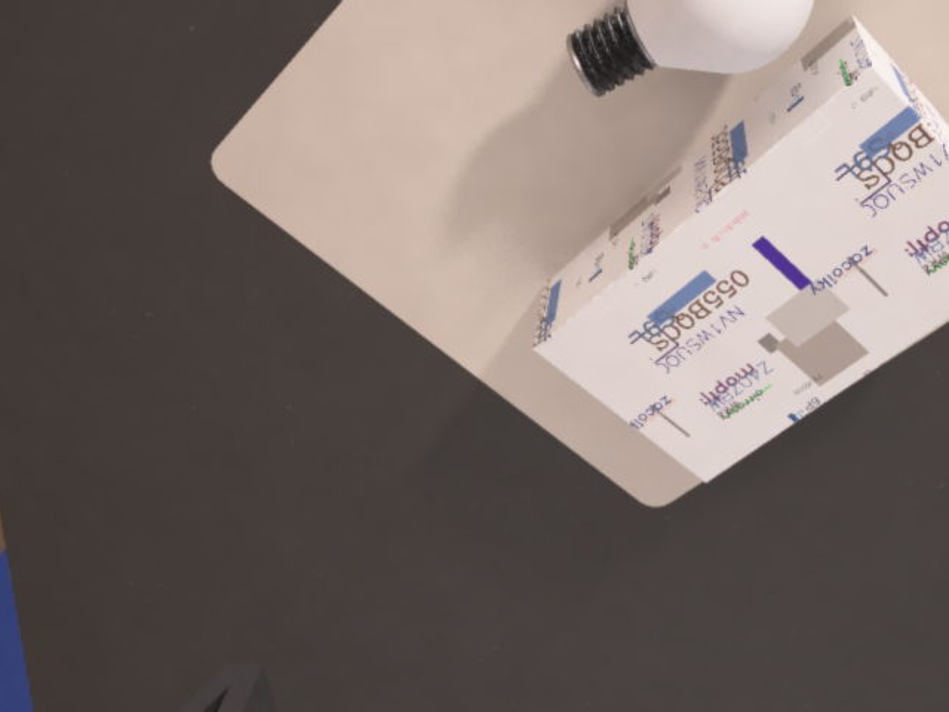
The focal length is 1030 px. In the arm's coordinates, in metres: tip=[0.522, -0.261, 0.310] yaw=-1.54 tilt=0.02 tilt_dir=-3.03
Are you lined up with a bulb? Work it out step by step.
Bulb: at (684, 37)
Where the gripper would land: (657, 24)
Offset right in the image: about 0.009 m
Offset up in the image: about -0.002 m
Image right, in the arm's axes = (cos(yaw), sin(yaw)) = (cos(-1.54), sin(-1.54)) = (0.031, -1.000)
Image up, in the arm's axes = (-sin(yaw), cos(yaw)) = (1.000, 0.031)
Move = offset right * image right + offset up * image up = 0.009 * (0.031, -1.000) + (-0.002) * (1.000, 0.031) = (-0.002, -0.009) m
Target = tip + move = (0.522, -0.261) + (-0.002, -0.009) = (0.520, -0.270) m
Length of the move = sqrt((-0.002)^2 + (-0.009)^2) = 0.009 m
Lined up (within 0.02 m)? 0.009 < 0.02, so yes
